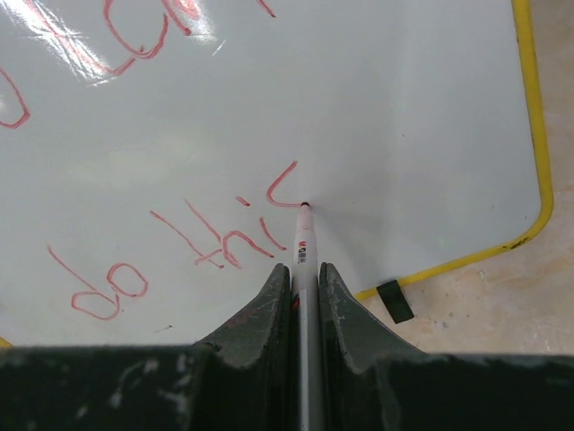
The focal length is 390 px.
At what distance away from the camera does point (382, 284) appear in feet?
0.753

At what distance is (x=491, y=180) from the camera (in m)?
0.188

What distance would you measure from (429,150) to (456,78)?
1.35 inches

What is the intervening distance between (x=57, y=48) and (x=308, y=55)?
0.101 m

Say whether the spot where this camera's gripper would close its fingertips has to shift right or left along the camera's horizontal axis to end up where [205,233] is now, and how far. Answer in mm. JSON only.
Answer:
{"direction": "left", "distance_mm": 52}

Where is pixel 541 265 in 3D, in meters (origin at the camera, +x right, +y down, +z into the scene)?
(0.159, 0.031, 0.228)

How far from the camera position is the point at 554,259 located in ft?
0.741

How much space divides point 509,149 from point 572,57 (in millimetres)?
143

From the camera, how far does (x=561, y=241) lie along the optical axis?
0.744ft

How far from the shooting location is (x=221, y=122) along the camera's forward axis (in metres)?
0.178

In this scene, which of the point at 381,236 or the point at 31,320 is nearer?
the point at 381,236

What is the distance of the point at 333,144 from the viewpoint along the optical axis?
181 mm

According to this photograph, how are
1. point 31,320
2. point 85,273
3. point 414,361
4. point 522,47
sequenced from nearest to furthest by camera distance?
point 414,361
point 522,47
point 85,273
point 31,320

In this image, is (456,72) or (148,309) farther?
(148,309)

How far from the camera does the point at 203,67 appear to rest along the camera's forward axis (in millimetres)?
165

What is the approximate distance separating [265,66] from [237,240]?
0.306 ft

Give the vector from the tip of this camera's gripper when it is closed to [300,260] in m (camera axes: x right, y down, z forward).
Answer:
(-0.004, -0.005, -0.007)

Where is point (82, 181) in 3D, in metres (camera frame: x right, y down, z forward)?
(-0.099, -0.016, 0.198)

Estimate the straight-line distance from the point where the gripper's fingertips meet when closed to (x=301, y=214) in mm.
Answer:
50

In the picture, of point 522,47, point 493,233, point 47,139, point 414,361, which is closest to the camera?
point 414,361

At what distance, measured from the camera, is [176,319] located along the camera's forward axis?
0.826ft

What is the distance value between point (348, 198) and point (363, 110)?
1.83 inches

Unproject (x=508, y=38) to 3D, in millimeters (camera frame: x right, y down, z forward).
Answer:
(91, -73, 152)

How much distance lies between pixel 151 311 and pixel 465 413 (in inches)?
9.61

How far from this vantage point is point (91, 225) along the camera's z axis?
213 mm

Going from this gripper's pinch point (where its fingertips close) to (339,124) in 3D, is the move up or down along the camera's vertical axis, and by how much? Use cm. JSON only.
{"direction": "up", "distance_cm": 6.3}

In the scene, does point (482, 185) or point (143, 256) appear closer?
point (482, 185)
